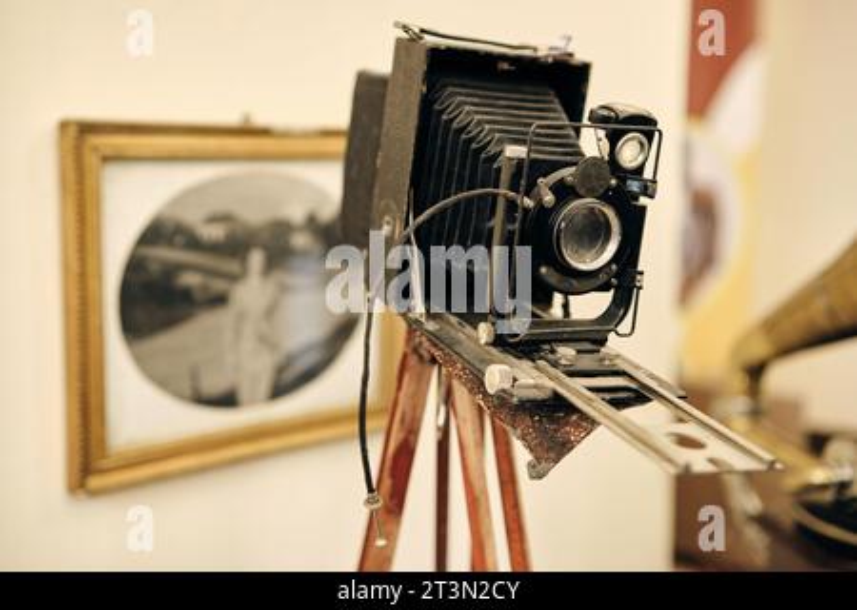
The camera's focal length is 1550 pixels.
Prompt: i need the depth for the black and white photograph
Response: ~112.2 centimetres

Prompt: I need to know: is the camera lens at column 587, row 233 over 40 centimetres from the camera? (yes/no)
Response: yes

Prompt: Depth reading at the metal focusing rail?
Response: ~80.3 centimetres

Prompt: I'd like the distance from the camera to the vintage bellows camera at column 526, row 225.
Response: ~82.1 centimetres

